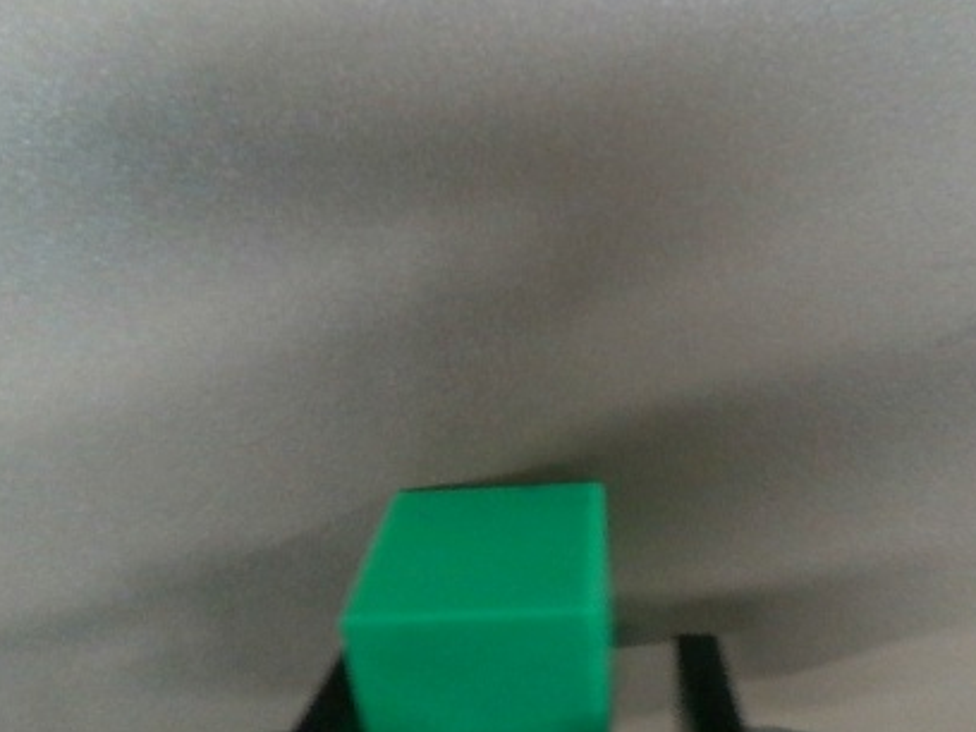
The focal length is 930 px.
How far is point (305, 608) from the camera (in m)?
0.164
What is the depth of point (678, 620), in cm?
16.4
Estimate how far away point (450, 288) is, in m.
0.142
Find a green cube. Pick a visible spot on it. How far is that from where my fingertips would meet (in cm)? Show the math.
Where the fingertips would meet: at (533, 680), depth ~ 16.4 cm
Green cube: at (479, 604), depth ~ 12.2 cm
Forward = object depth - fingertip depth = 12.2 - 16.4 = -4.2 cm
Right of the fingertips ~ -0.4 cm
Down from the fingertips ~ -2.5 cm
Distance = sqrt(forward**2 + right**2 + down**2) = sqrt((-4.2)**2 + (-0.4)**2 + (-2.5)**2) = 4.9 cm
